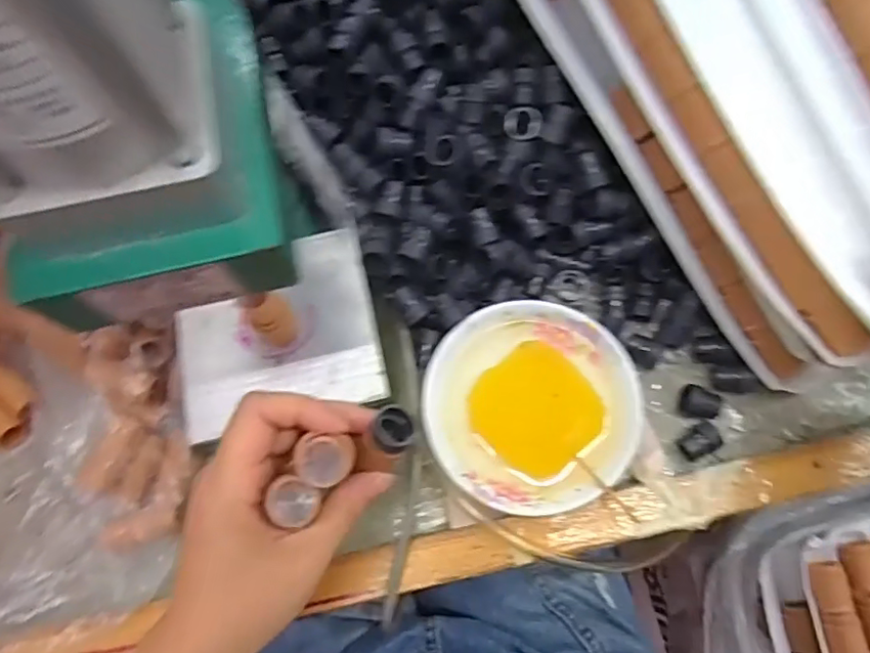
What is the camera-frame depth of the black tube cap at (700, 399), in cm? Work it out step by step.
Edge pixels: (677, 402), (722, 402)
Physical size across the line of sight ≈ 3.0 cm
Size in the image = 722 − 677 = 45 px
Focal length ≈ 600 px
Depth = focal length × physical size ÷ size in the image = 600 × 3.0 ÷ 45 = 40.0 cm
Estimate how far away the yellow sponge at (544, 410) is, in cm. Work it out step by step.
Edge pixels: (489, 368), (577, 458)
Physical size across the line of sight ≈ 8.1 cm
Size in the image = √((577 − 489)² + (458 − 368)²) = 126 px
Depth = focal length × physical size ÷ size in the image = 600 × 8.1 ÷ 126 = 38.6 cm
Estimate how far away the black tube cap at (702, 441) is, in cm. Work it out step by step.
Edge pixels: (678, 450), (719, 431)
Physical size across the line of sight ≈ 2.9 cm
Size in the image = √((719 − 678)² + (450 − 431)²) = 45 px
Depth = focal length × physical size ÷ size in the image = 600 × 2.9 ÷ 45 = 38.7 cm
